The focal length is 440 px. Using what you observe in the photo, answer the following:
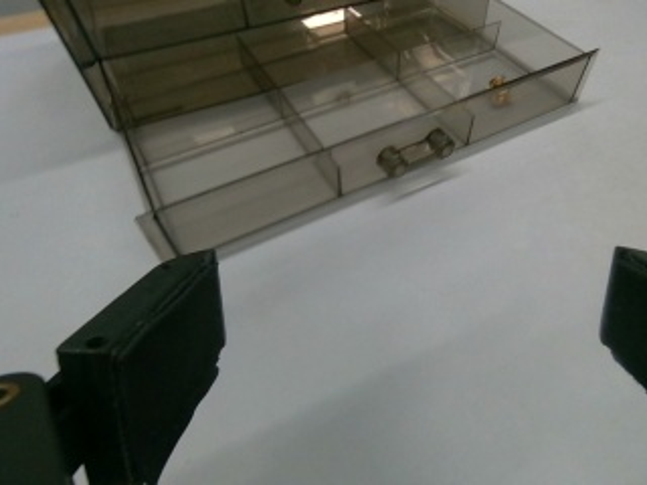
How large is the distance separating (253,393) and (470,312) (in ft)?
0.265

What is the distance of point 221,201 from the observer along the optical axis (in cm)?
17.0

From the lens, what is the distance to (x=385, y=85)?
254 mm

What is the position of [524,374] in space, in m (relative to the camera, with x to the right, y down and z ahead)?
(0.067, 0.044, 0.140)

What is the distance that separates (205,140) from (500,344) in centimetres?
17.4

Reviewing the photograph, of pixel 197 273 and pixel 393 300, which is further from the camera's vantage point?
pixel 393 300

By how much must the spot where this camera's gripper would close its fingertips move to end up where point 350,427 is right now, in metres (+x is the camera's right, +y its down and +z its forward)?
(-0.012, 0.050, 0.024)

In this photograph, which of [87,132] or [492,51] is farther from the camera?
[492,51]

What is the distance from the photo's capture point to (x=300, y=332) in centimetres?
15.9

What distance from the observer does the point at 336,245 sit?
0.183 metres

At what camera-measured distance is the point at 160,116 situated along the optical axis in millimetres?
245

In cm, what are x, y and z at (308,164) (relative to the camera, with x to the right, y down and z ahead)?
(-0.6, -3.1, 17.6)

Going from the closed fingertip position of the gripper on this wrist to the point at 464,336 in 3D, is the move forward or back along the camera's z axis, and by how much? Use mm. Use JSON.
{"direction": "forward", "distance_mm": 39}

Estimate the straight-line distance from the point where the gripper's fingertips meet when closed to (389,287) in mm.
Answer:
56

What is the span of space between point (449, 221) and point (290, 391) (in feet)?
0.316

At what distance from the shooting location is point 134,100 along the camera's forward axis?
234 mm

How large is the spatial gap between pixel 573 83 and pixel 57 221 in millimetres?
260

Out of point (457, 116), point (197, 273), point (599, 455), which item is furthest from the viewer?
point (457, 116)

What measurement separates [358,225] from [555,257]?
0.081 metres

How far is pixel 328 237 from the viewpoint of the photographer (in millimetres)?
186

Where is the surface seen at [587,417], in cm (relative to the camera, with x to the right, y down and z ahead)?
(8.2, 5.5, 12.9)

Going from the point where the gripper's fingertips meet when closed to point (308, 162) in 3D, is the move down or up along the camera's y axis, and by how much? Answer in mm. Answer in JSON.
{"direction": "up", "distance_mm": 39}

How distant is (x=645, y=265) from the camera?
0.249ft

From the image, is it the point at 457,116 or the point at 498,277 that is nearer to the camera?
the point at 498,277

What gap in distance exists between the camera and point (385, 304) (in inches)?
6.42

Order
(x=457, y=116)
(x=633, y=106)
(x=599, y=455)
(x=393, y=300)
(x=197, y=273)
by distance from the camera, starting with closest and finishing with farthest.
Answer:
(x=197, y=273) < (x=599, y=455) < (x=393, y=300) < (x=457, y=116) < (x=633, y=106)

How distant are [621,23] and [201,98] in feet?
0.944
